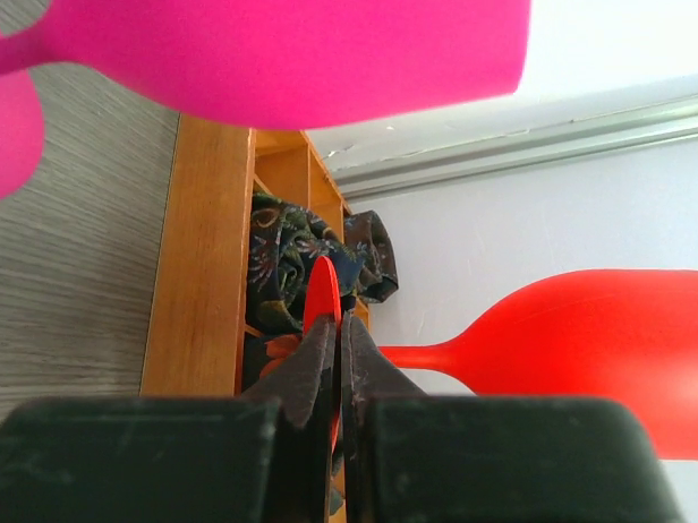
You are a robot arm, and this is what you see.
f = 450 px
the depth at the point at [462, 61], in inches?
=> I'd estimate 3.4 in.
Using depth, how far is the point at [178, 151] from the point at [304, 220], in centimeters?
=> approx 8.1 cm
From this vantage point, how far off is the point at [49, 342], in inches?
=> 6.3 in.
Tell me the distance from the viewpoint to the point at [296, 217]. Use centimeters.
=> The camera is 25.8 cm from the point at [296, 217].
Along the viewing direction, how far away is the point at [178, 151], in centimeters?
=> Maybe 25.1 cm.
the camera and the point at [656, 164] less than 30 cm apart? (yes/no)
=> no
